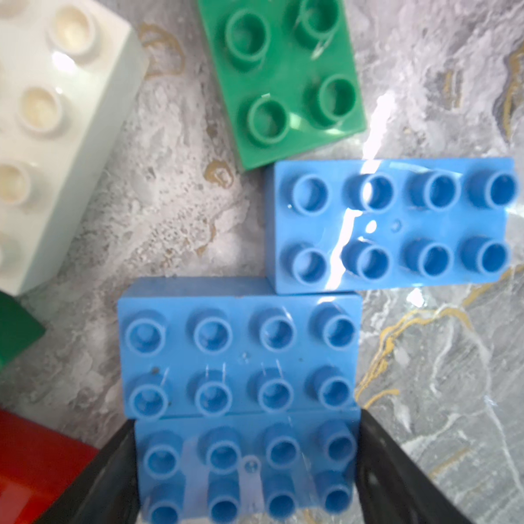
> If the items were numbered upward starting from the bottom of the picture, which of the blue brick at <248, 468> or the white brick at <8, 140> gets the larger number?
the white brick
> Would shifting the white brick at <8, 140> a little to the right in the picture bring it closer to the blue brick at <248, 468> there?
yes
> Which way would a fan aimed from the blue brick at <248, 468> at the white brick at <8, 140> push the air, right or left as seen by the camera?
left
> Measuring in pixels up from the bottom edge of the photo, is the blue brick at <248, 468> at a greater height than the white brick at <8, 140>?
no
